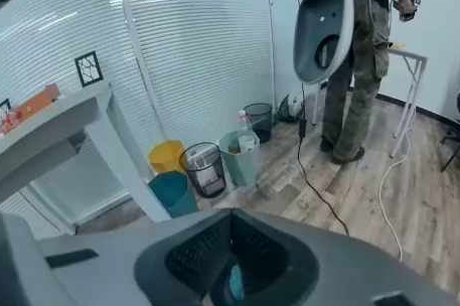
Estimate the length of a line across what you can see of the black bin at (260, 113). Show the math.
Physical size ≈ 31.4 cm
Opposite edges: (256, 103), (270, 138)
Apparent size = √((270 - 256)² + (138 - 103)²) = 38 px
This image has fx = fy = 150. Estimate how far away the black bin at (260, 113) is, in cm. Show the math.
Depth = focal length · physical size / apparent size = 150 · 31.4 / 38 = 123.9 cm
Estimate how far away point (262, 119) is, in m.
1.167
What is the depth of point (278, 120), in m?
1.483
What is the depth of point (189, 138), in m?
1.050
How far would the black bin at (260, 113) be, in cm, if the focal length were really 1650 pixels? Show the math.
Depth = focal length · physical size / apparent size = 1650 · 31.4 / 38 = 1363.4 cm
